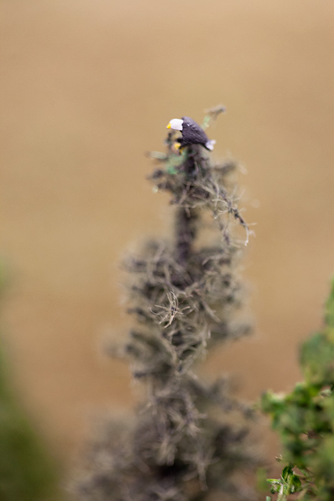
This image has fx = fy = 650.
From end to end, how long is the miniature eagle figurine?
1.0 cm

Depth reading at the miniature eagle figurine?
12.9 cm

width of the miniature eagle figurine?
0.6 cm

